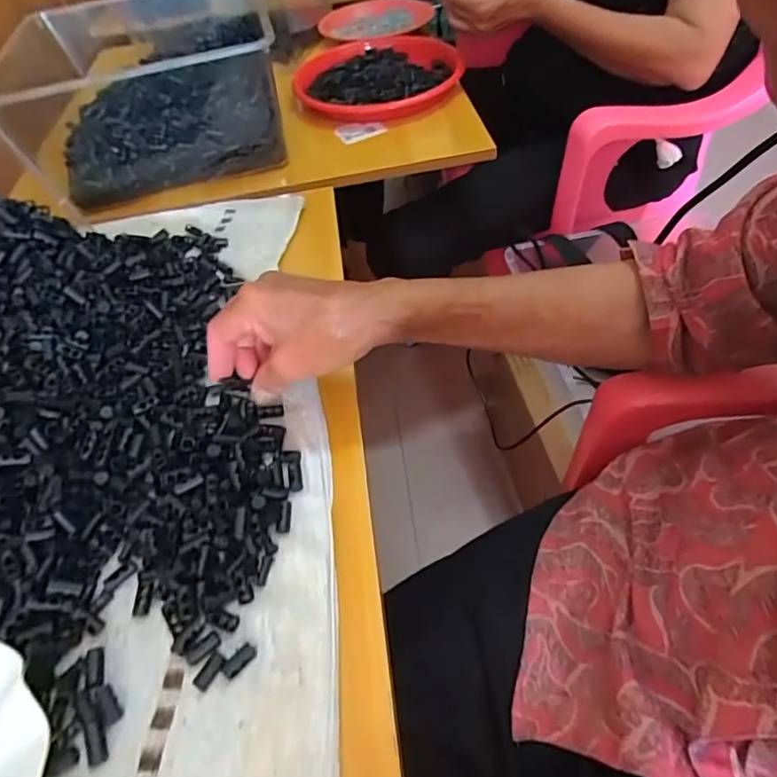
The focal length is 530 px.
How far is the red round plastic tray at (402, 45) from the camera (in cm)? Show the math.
Edges: (293, 92), (465, 69)
True span ≈ 24.9 cm
Span in pixels = sqrt((465 - 293)^2 + (92 - 69)^2) = 174 px
Depth = focal length * true span / span in pixels = 530 * 24.9 / 174 = 75.8 cm
